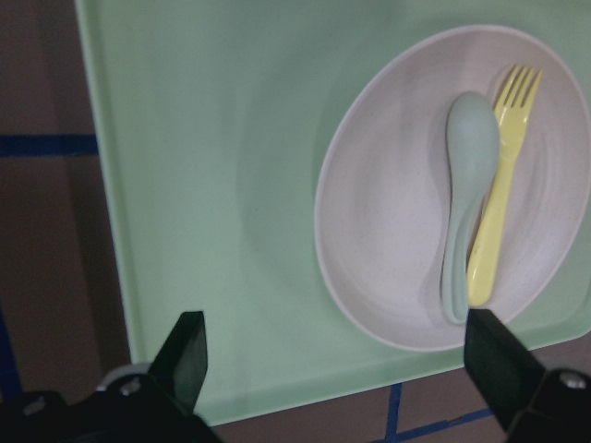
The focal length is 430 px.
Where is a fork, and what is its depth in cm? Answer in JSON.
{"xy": [515, 99], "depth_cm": 27.3}
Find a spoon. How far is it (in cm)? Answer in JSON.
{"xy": [473, 128], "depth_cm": 26.6}
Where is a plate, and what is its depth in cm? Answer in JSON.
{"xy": [382, 193], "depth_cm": 27.2}
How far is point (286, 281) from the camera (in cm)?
26.9
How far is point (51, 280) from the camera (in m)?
0.220
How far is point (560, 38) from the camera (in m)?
0.286
